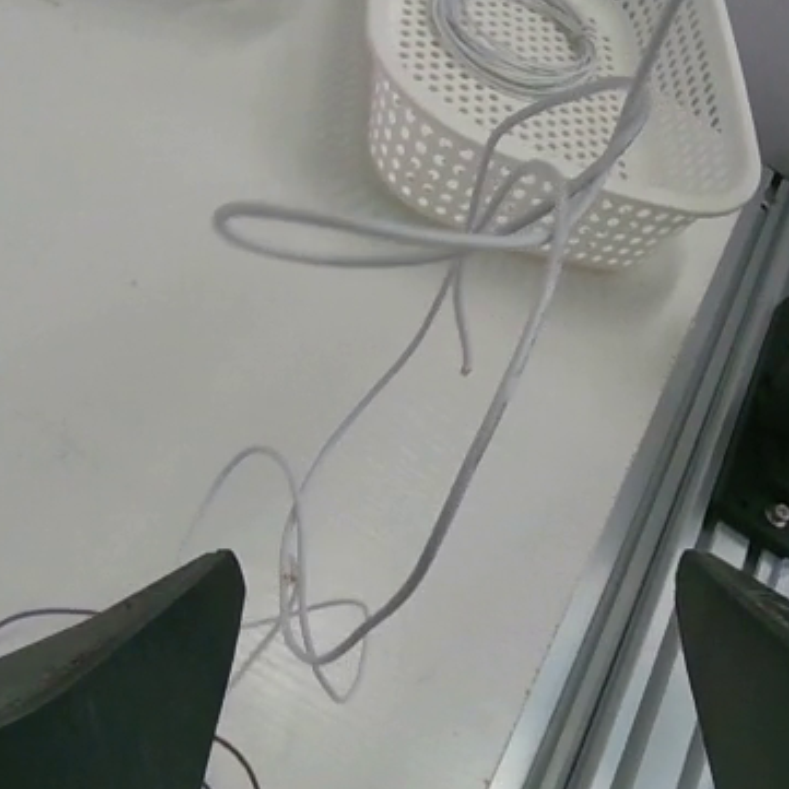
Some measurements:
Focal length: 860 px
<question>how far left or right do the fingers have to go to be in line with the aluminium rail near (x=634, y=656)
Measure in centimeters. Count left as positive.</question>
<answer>-8.3</answer>
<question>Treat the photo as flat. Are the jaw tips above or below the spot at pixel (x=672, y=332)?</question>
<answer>Below.</answer>
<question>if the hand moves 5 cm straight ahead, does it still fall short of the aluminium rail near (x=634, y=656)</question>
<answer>Yes.</answer>
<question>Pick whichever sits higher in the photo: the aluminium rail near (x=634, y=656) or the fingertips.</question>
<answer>The fingertips.</answer>
